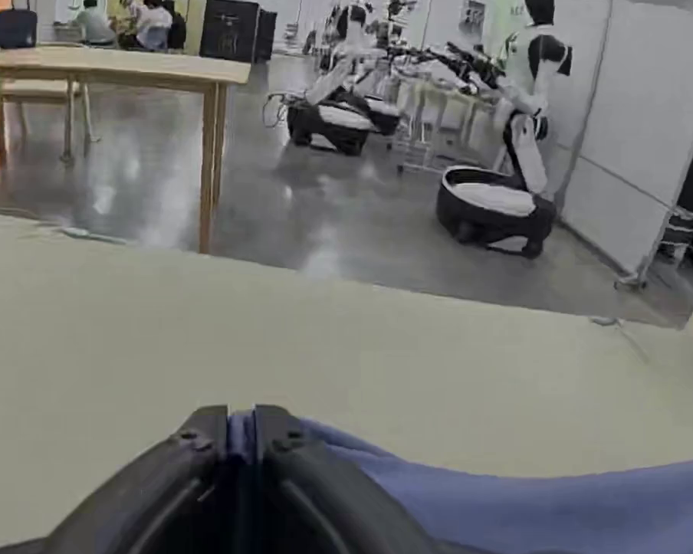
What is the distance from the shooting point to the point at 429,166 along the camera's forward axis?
3825 mm

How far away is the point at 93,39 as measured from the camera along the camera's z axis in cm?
458.8

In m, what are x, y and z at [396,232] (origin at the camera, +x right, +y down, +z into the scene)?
(0.284, -0.243, 2.443)

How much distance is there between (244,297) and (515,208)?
1988 millimetres

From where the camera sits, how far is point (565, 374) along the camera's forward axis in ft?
2.710

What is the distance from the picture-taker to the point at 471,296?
1998mm

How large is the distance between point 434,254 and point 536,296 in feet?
1.929

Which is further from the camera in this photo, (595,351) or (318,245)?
(318,245)

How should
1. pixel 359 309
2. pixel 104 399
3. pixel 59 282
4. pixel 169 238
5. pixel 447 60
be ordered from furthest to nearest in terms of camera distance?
1. pixel 447 60
2. pixel 169 238
3. pixel 359 309
4. pixel 59 282
5. pixel 104 399

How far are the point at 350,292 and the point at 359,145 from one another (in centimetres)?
294.6

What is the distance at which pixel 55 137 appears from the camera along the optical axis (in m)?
2.623

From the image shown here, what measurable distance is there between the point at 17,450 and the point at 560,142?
12.340ft

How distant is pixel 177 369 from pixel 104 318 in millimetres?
165

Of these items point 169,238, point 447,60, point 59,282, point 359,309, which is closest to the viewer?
point 59,282

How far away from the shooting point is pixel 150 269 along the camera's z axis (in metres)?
0.784

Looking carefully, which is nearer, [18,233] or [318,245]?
[18,233]

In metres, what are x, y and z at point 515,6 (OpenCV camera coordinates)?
(1.638, -2.276, 3.243)

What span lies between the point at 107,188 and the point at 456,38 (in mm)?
4784

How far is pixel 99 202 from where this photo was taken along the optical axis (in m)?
1.925

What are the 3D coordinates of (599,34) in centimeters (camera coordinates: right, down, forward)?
(204.9, -170.3, 267.9)

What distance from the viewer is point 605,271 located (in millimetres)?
2715

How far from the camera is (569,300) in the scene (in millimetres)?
2208
